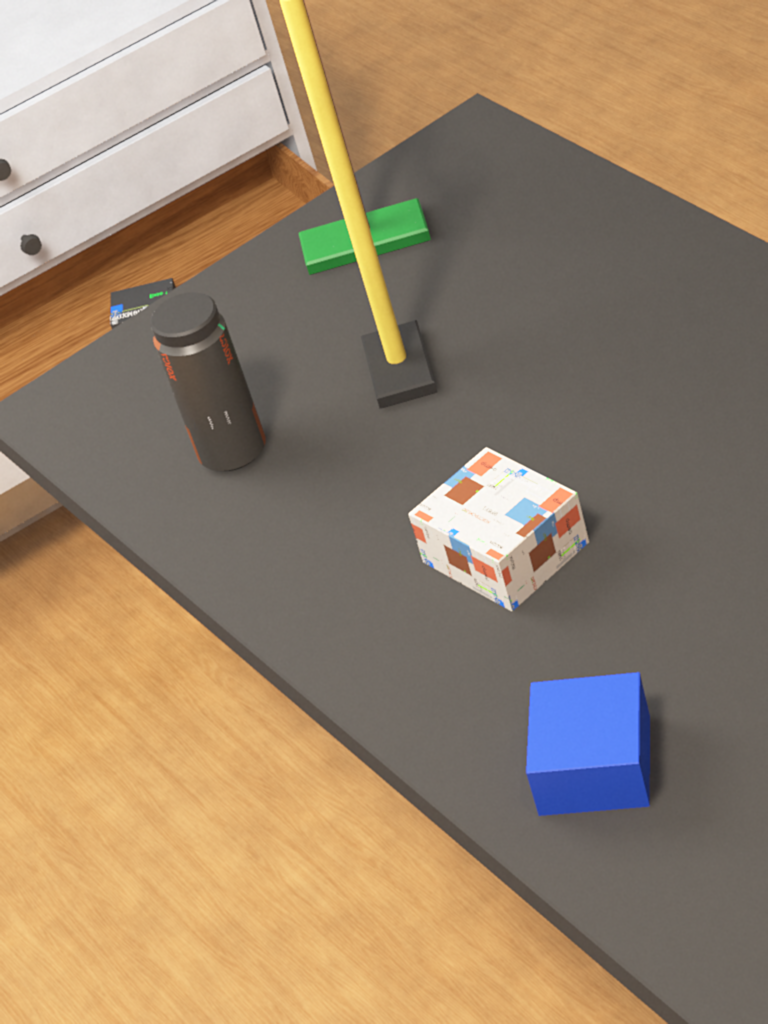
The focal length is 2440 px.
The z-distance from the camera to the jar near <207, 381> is 6.5 ft.
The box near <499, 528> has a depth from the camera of 6.1 ft.
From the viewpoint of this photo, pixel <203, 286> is 7.4 ft away.
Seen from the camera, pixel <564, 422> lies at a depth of 6.6 ft.
